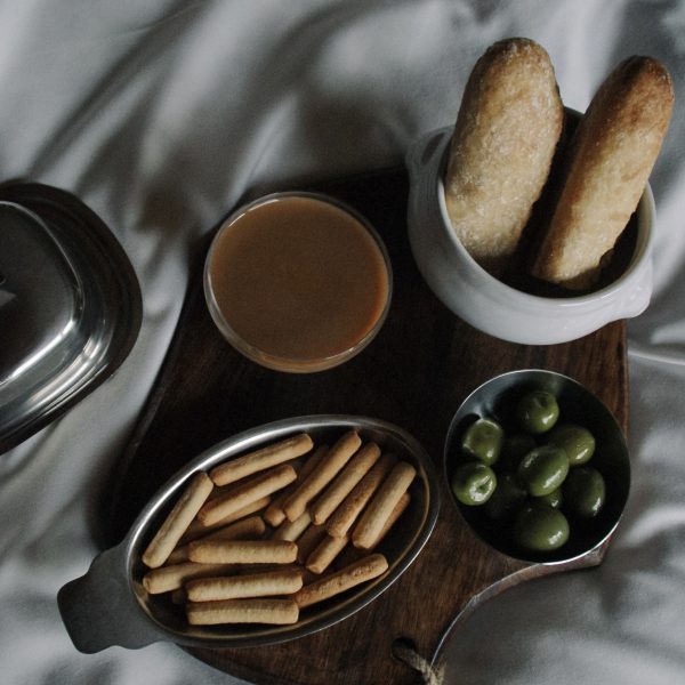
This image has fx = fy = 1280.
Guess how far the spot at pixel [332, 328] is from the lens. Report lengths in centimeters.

62.1 centimeters

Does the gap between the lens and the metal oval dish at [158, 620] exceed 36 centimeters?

yes

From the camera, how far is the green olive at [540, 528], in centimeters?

59.3 centimeters

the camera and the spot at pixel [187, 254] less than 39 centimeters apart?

no

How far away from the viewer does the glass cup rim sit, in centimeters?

60.7 centimeters

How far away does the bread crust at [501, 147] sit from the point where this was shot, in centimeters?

56.0 centimeters

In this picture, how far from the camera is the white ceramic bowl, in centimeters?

58.4 centimeters

